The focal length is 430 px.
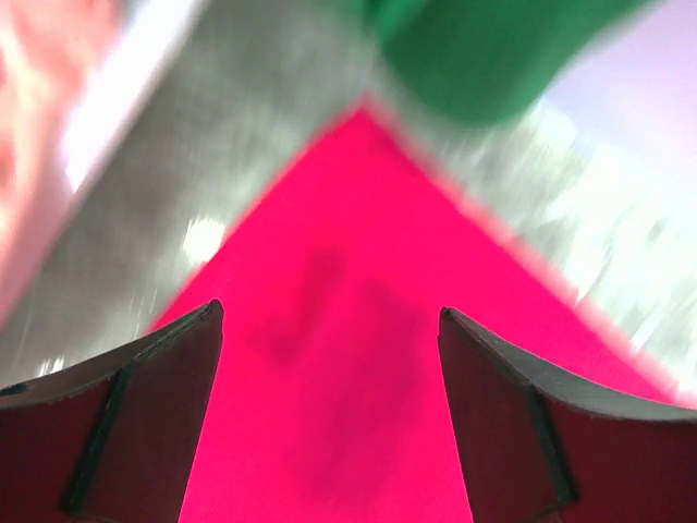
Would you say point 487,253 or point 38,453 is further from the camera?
point 487,253

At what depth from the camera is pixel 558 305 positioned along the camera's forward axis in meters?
0.269

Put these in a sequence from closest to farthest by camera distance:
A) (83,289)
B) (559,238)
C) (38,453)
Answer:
(38,453) → (83,289) → (559,238)

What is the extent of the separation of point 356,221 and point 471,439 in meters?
0.148

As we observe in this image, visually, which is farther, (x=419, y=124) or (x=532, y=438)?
(x=419, y=124)

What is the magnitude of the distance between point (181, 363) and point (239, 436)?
0.437 ft

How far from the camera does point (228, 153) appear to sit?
0.736 feet

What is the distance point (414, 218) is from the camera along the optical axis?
24.7 centimetres

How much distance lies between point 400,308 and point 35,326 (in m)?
0.188

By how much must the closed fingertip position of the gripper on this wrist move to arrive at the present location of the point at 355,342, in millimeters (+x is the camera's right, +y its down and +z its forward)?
(11, 26, 91)

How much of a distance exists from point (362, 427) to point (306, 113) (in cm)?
17.8

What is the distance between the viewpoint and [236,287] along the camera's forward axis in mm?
227

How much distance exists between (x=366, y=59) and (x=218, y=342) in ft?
0.587

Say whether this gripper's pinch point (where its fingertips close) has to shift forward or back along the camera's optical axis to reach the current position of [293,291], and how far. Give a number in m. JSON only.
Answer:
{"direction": "forward", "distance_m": 0.084}

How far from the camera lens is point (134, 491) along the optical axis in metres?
0.089

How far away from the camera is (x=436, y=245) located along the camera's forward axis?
0.250 meters

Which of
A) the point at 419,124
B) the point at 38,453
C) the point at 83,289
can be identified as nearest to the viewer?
the point at 38,453

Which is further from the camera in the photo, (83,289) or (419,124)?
(419,124)

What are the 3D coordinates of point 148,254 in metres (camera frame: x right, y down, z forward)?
(-0.101, -0.005, 0.217)

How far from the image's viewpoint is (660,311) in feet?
0.940

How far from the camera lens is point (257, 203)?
228mm

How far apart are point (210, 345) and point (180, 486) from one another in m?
0.040

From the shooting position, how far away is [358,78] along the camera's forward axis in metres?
0.239

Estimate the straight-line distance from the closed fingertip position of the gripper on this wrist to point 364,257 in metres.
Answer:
0.096

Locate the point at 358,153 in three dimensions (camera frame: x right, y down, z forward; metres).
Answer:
(0.007, -0.062, 0.240)

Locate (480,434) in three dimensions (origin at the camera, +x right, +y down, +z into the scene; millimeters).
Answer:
(33, 42, 104)

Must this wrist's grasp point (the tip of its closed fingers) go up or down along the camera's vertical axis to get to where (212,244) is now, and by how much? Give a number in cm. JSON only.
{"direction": "up", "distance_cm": 2.8}
